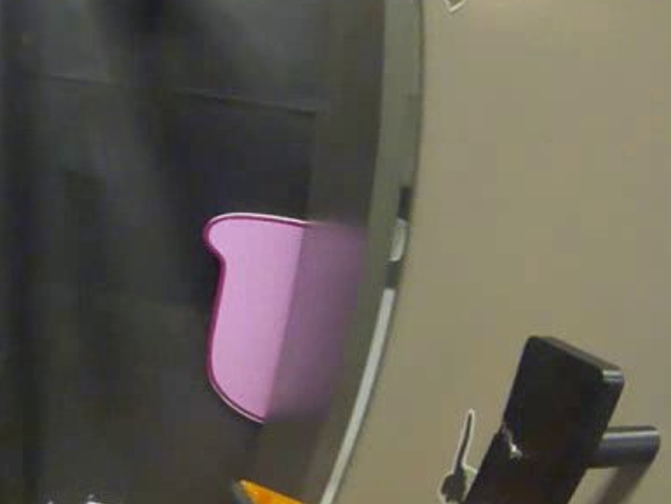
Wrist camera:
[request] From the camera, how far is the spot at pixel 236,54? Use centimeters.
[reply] It's roughly 59.6 centimeters from the lens.
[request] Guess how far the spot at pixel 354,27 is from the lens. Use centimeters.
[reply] Its depth is about 39.7 centimeters.
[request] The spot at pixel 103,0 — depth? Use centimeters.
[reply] Roughly 57.0 centimeters.
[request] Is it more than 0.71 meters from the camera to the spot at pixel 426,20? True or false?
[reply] False
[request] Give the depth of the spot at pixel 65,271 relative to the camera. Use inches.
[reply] Around 23.6 inches.
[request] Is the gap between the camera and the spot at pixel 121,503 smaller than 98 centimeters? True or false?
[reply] True
